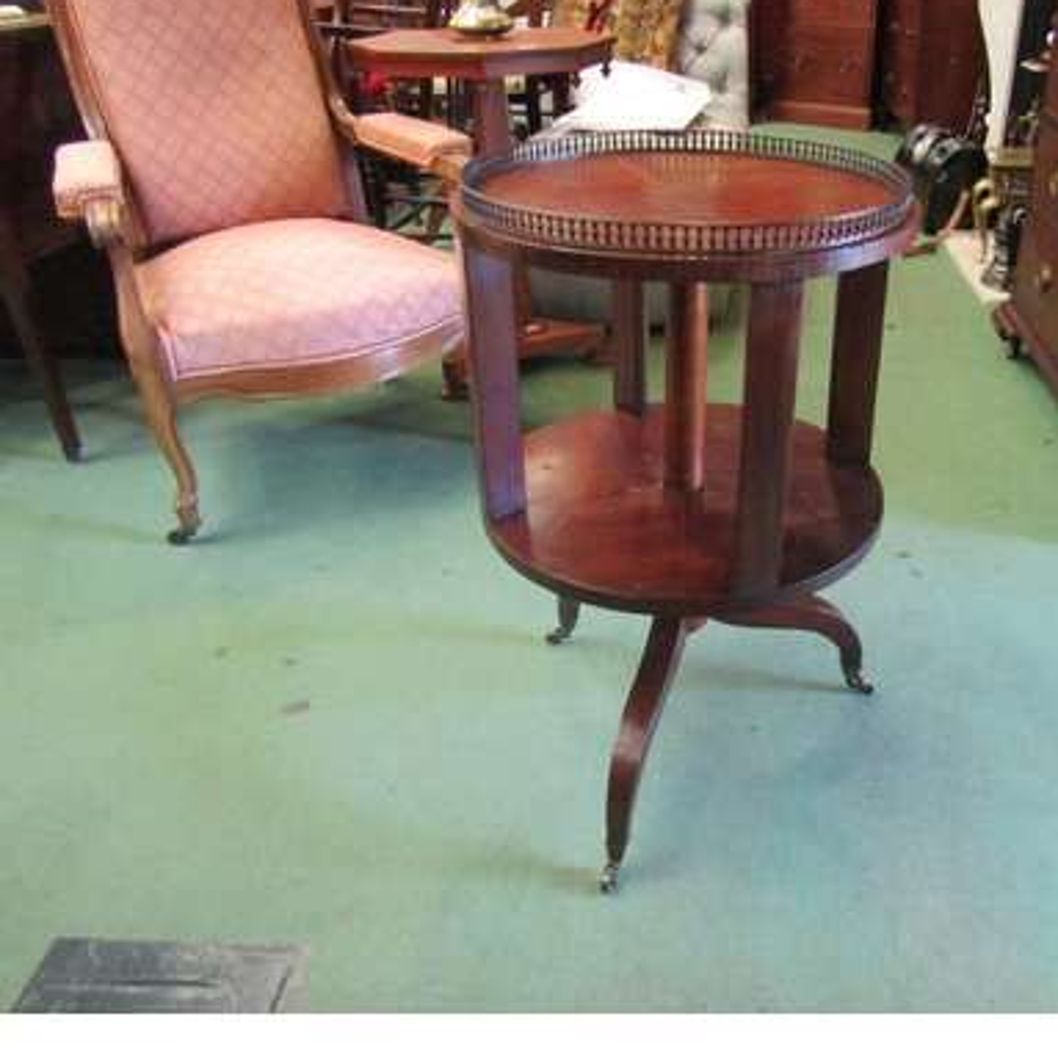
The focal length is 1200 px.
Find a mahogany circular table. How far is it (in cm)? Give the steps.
Position in the image: (686, 454)
Opposite edges: (609, 885), (686, 133)
Span in pixels = √((686 − 609)² + (885 − 133)²) = 756 px
Real span ≈ 84.1 cm
Distance from the camera = focal length × real span / span in pixels = 1200 × 84.1 / 756 = 133.5 cm
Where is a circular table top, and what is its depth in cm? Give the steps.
Position in the image: (691, 194)
Opposite edges: (465, 189), (912, 205)
Span in pixels = √((912 − 465)² + (205 − 189)²) = 447 px
Real span ≈ 47.4 cm
Distance from the camera = focal length × real span / span in pixels = 1200 × 47.4 / 447 = 127.2 cm
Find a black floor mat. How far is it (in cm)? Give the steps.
Position in the image: (164, 979)
Opposite edges: (26, 987), (305, 976)
Span in pixels = √((305 − 26)² + (987 − 976)²) = 279 px
Real span ≈ 29.7 cm
Distance from the camera = focal length × real span / span in pixels = 1200 × 29.7 / 279 = 127.7 cm
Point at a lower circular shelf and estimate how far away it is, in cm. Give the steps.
Position in the image: (675, 529)
Opposite edges: (493, 523), (879, 523)
Span in pixels = 879 − 493 = 386 px
Real span ≈ 44.7 cm
Distance from the camera = focal length × real span / span in pixels = 1200 × 44.7 / 386 = 139.0 cm
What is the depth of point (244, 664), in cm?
169.4
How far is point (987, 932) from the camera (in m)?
1.337
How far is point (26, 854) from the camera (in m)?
1.413
